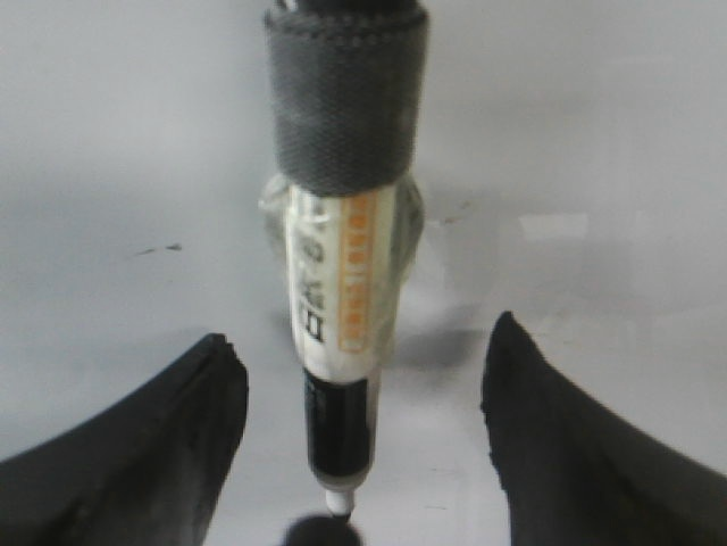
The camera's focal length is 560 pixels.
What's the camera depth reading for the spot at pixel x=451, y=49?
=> 91 mm
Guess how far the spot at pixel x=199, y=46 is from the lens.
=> 90 mm
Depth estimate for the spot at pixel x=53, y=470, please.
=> 71 mm
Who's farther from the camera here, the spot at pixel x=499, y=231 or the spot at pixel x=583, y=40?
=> The spot at pixel x=499, y=231
